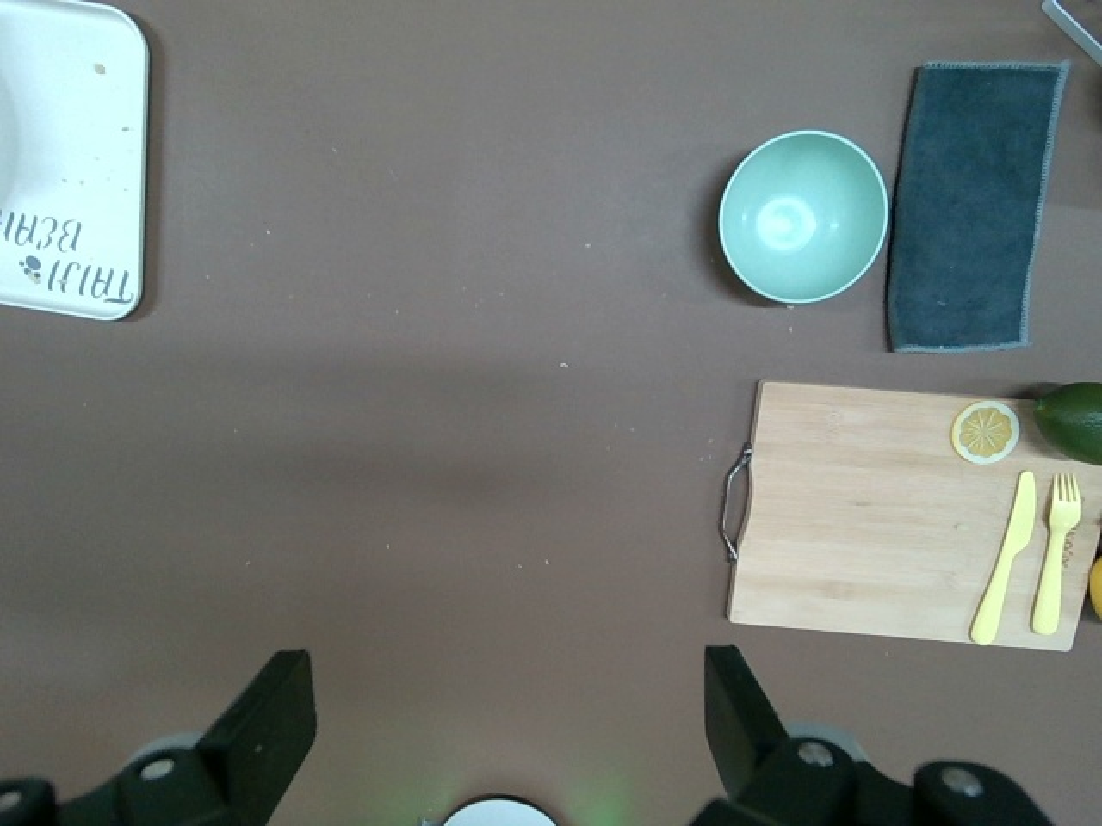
[request] Jaw opening for the lemon slice at column 985, row 429?
A) 0.06 m B) 0.10 m
[reply] A) 0.06 m
[request] What's the range from the camera to the yellow knife?
A) 1.31 m B) 0.28 m C) 0.60 m
[reply] C) 0.60 m
